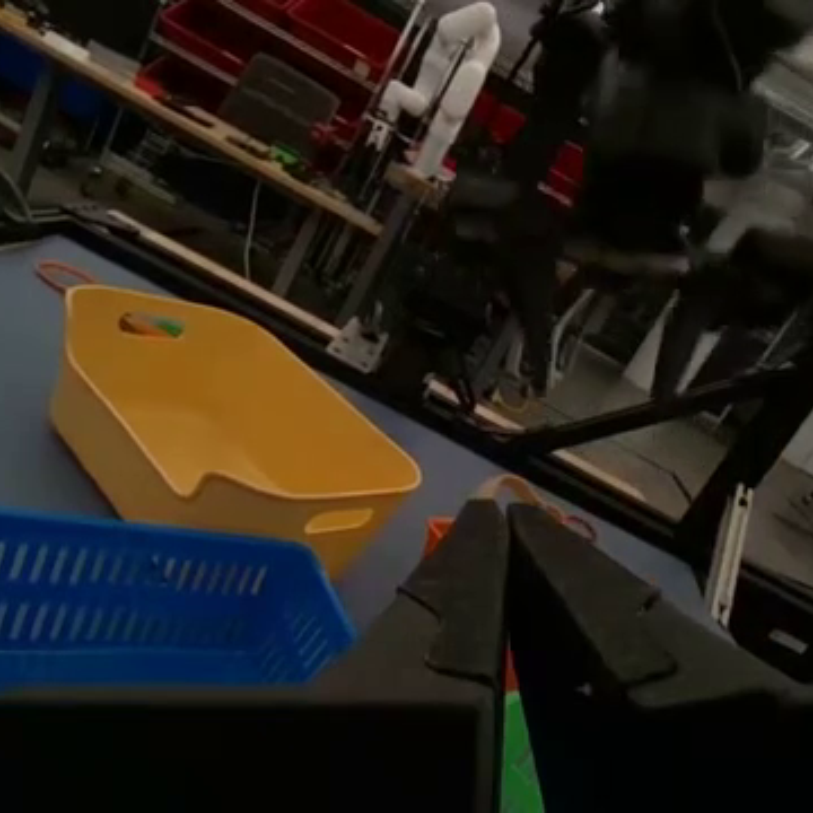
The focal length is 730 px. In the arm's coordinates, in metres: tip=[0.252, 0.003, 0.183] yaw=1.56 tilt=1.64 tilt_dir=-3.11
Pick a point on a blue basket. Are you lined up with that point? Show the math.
Blue basket: pixel (64, 601)
Where the gripper would land if it went straight down: below the picture
Offset right in the picture ≈ -0.093 m
Offset up in the picture ≈ 0.158 m
Picture right, in the arm's axes = (cos(yaw), sin(yaw)) = (cos(1.56), sin(1.56)) = (0.011, 1.000)
Picture up, in the arm's axes = (-sin(yaw), cos(yaw)) = (-1.000, 0.011)
Move = offset right × picture right + offset up × picture up = -0.093 × (0.011, 1.000) + 0.158 × (-1.000, 0.011) = (-0.159, -0.091) m
New position = tip + move = (0.252, 0.003) + (-0.159, -0.091) = (0.093, -0.088) m
Length of the move = √((-0.159)² + (-0.091)²) = 0.183 m
Lined up (within 0.02 m)? 0.183 ≥ 0.02, so no
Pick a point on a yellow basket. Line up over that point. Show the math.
Yellow basket: pixel (220, 441)
Where the gripper would land if it went straight down: below the picture
Offset right in the picture ≈ -0.096 m
Offset up in the picture ≈ 0.381 m
Picture right, in the arm's axes = (cos(yaw), sin(yaw)) = (cos(1.56), sin(1.56)) = (0.011, 1.000)
Picture up, in the arm's axes = (-sin(yaw), cos(yaw)) = (-1.000, 0.011)
Move = offset right × picture right + offset up × picture up = -0.096 × (0.011, 1.000) + 0.381 × (-1.000, 0.011) = (-0.382, -0.092) m
New position = tip + move = (0.252, 0.003) + (-0.382, -0.092) = (-0.130, -0.089) m
Length of the move = √((-0.382)² + (-0.092)²) = 0.393 m
Already lined up (within 0.02 m)? 0.393 ≥ 0.02, so no
